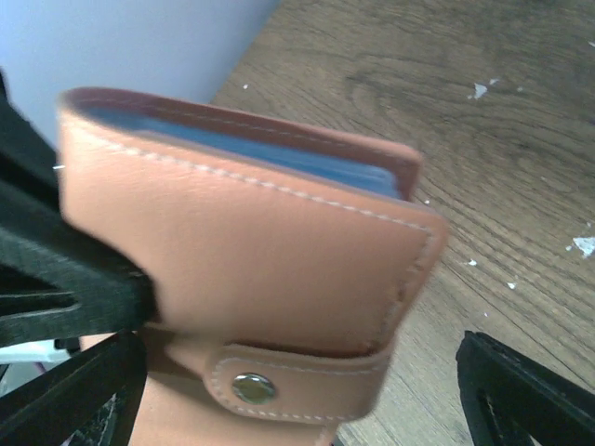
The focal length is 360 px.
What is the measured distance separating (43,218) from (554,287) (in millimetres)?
316

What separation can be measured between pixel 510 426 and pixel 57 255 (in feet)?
0.342

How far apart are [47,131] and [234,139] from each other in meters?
0.578

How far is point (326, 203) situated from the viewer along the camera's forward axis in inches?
2.56

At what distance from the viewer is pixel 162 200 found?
0.067 m

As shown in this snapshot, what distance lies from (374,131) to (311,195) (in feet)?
1.139

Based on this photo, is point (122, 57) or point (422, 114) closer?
point (422, 114)

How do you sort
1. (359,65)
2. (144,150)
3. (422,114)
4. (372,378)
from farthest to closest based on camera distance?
(359,65) → (422,114) → (372,378) → (144,150)

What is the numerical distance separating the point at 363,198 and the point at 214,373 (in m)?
0.053

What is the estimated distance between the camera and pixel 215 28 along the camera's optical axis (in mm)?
576

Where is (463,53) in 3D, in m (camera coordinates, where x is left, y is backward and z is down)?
(-0.166, -0.356, -0.168)

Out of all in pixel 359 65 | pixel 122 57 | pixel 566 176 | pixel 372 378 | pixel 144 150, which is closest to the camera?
pixel 144 150

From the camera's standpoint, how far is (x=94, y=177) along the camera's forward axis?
0.067 metres

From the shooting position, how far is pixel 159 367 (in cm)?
9.4

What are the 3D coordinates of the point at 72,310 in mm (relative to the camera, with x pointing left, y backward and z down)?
(51, -83, 20)

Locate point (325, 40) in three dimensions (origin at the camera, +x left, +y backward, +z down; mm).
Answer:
(-39, -463, -235)

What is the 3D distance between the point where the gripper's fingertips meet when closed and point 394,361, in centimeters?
25.3

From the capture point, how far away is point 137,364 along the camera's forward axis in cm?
9.0

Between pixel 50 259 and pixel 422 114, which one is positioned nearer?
pixel 50 259

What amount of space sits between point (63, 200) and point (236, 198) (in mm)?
40

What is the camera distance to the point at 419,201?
1.124 feet

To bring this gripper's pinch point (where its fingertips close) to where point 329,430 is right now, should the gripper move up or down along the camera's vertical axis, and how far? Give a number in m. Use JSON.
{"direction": "down", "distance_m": 0.023}

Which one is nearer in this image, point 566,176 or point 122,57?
point 566,176

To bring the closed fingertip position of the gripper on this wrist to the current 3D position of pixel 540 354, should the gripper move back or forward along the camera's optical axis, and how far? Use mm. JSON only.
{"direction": "forward", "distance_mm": 167}

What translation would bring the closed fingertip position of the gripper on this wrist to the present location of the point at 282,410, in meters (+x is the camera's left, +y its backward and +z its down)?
(0.005, 0.007, 0.011)

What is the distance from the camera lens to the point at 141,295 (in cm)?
8.0

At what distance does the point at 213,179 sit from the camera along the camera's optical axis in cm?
6.4
